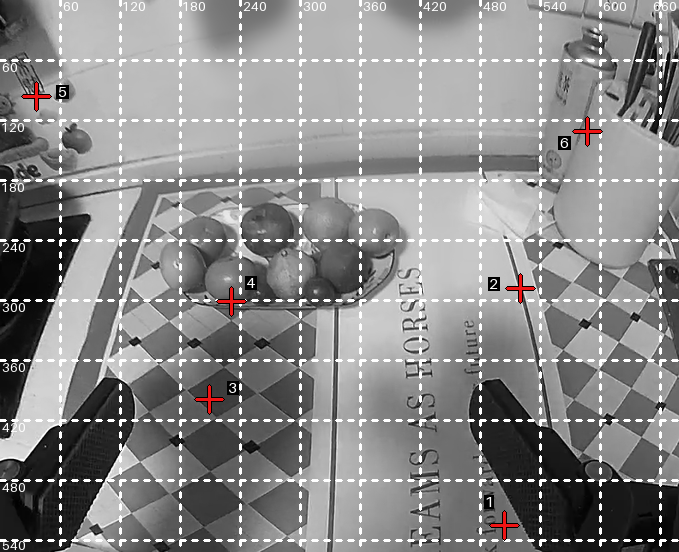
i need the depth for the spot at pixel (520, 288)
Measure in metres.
I'd say 0.474 m.
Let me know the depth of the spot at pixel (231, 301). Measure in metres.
About 0.455 m from the camera.
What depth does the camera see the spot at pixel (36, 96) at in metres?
I'd say 0.485 m.
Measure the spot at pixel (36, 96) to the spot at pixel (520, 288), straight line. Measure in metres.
Roughly 0.768 m in a straight line.
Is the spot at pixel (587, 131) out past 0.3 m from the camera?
Yes
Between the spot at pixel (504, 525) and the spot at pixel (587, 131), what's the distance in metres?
Approximately 0.441 m.
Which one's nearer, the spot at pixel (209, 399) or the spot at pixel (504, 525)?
the spot at pixel (504, 525)
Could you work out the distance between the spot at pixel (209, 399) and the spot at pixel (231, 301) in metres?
I get 0.113 m.
